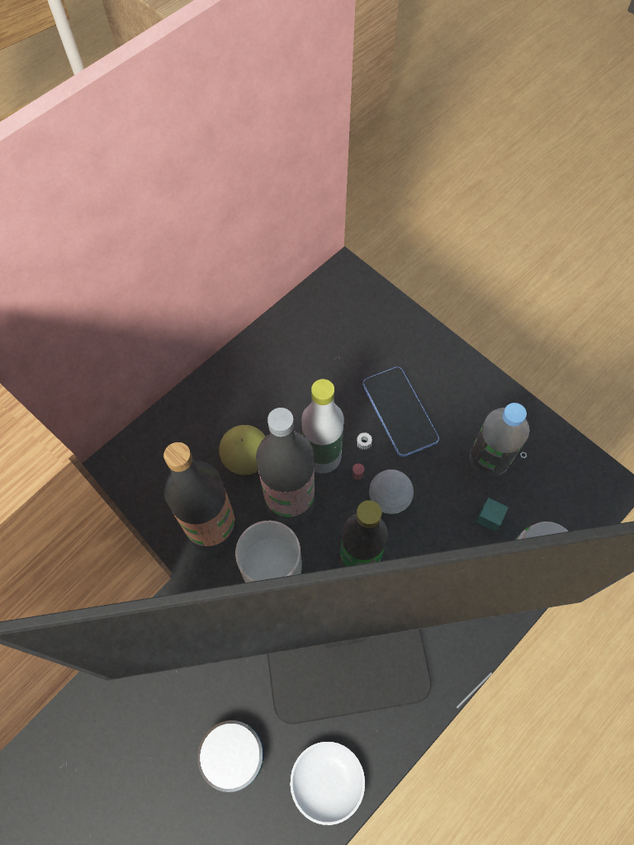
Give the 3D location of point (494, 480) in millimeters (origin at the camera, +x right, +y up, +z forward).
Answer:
(279, -91, 1132)

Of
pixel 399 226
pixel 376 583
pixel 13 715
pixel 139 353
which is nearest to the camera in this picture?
pixel 376 583

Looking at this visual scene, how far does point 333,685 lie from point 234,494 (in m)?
0.32

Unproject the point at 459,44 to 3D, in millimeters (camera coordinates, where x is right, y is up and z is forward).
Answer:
(484, 1288, 2459)

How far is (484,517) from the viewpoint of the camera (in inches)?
42.25

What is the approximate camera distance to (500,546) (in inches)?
22.82

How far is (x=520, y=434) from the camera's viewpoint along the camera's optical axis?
40.05 inches

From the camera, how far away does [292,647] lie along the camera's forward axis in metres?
0.88

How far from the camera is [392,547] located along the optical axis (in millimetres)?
1088

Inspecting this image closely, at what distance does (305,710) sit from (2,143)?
77.3 cm

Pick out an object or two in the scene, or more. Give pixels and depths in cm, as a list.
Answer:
- bottle [324, 427]: 99.5 cm
- monitor [332, 620]: 74.6 cm

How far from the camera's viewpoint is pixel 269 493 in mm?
998

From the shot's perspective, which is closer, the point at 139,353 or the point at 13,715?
the point at 13,715

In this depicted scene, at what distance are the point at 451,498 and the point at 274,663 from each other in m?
0.36

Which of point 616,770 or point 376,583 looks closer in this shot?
point 376,583

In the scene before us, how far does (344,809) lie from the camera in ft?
3.06

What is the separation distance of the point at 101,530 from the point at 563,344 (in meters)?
1.52

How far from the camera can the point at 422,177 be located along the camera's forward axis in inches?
87.14
